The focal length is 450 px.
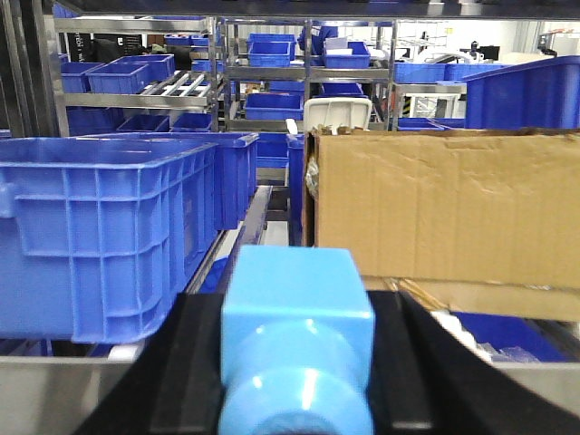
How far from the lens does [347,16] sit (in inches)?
42.36

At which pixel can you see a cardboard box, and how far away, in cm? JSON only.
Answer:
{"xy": [445, 209], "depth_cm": 48.6}

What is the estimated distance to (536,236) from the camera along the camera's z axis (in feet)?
1.576

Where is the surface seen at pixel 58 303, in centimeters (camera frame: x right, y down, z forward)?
(-20.7, 8.7, 41.0)

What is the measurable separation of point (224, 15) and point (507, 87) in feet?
2.216

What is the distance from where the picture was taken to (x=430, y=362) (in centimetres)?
8.5

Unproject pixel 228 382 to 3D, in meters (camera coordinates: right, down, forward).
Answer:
(-0.011, 0.033, 0.084)

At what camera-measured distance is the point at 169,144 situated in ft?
2.637

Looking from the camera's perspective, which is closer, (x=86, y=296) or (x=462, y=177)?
(x=86, y=296)

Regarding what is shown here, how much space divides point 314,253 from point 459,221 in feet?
1.346

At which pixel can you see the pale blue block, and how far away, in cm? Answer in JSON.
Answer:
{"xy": [294, 289], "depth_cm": 9.8}

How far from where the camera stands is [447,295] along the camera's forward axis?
19.92 inches

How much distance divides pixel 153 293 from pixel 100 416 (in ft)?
1.268

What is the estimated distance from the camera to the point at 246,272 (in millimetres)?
105

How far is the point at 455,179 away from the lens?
48.0 centimetres

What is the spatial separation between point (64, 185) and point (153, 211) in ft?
0.257

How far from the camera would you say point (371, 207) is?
1.627ft

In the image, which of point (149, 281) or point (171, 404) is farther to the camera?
point (149, 281)
